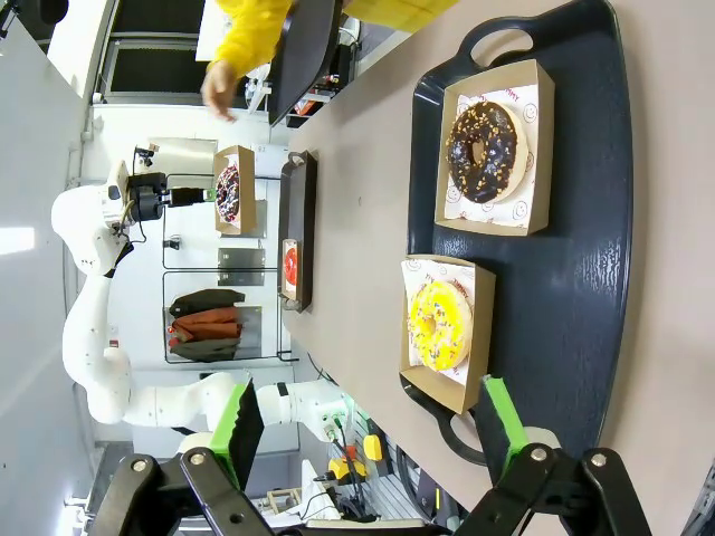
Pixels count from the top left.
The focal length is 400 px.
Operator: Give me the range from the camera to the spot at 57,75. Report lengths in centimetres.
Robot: Somewhere near 260.3 centimetres.
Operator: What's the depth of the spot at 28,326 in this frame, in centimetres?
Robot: About 243.0 centimetres from the camera.
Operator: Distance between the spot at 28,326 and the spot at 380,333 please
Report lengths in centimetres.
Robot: Roughly 321.7 centimetres.
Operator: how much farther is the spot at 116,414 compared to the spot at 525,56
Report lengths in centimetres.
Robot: About 53.8 centimetres further away.
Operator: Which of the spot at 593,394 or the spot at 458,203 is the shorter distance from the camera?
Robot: Closer: the spot at 593,394
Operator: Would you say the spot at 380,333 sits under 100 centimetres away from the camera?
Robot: Yep
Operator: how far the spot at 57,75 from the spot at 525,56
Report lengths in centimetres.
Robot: Roughly 401.8 centimetres.
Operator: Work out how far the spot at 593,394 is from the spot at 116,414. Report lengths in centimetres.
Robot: Just about 101.6 centimetres.
